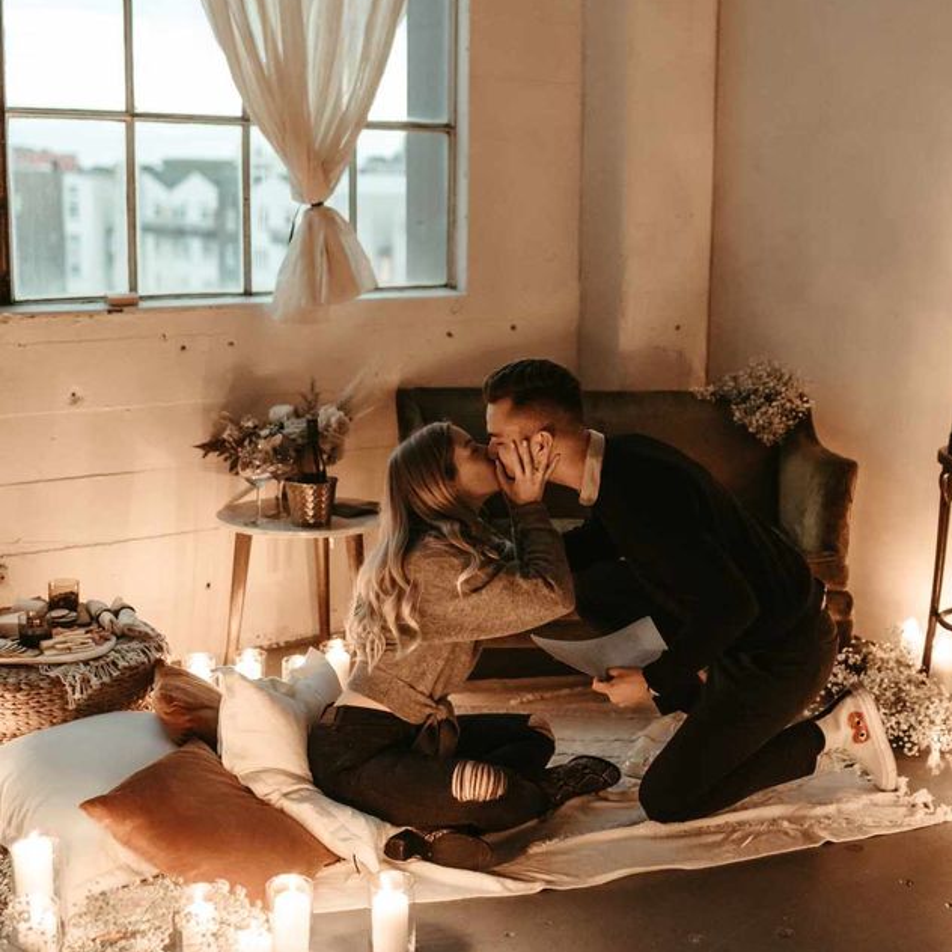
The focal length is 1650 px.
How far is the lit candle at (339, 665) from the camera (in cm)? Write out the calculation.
Edge pixels: (328, 640), (346, 686)
Real size: about 13.3 cm
Size in pixels = sqrt((346 - 328)^2 + (686 - 640)^2) = 49 px
Depth = focal length * real size / size in pixels = 1650 * 13.3 / 49 = 447.9 cm
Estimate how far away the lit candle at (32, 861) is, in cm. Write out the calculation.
Edge pixels: (32, 832), (32, 898)
Real size: about 13.3 cm
Size in pixels = 898 - 832 = 66 px
Depth = focal length * real size / size in pixels = 1650 * 13.3 / 66 = 332.5 cm
